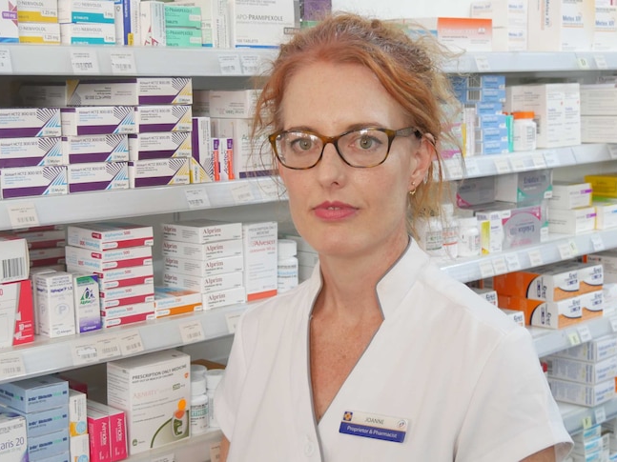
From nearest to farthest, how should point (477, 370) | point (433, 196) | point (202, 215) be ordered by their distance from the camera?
point (477, 370)
point (433, 196)
point (202, 215)

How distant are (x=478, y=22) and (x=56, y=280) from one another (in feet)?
5.56

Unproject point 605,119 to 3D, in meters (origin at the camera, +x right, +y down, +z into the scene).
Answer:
(1.21, -0.45, 3.85)

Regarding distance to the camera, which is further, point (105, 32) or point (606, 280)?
point (606, 280)

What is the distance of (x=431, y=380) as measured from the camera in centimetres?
177

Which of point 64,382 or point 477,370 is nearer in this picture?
point 477,370

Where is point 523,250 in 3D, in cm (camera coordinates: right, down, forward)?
(81, 7, 357)

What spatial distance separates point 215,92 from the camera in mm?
2858

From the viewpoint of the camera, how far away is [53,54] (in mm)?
2264

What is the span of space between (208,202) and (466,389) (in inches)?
44.5

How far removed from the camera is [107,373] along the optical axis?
8.98 feet

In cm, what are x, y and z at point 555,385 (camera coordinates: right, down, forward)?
(105, 66, 402)

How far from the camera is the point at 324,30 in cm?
189

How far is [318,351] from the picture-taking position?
6.52 ft

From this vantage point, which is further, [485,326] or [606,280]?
[606,280]

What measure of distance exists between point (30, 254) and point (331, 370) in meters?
1.18

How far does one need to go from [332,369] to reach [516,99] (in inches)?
79.2

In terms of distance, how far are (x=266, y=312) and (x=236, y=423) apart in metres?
0.25

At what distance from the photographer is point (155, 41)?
8.32ft

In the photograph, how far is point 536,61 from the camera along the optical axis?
3.46 meters

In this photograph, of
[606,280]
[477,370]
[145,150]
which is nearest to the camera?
[477,370]

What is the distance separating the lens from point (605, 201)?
13.6 ft

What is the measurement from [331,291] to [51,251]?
1.11m
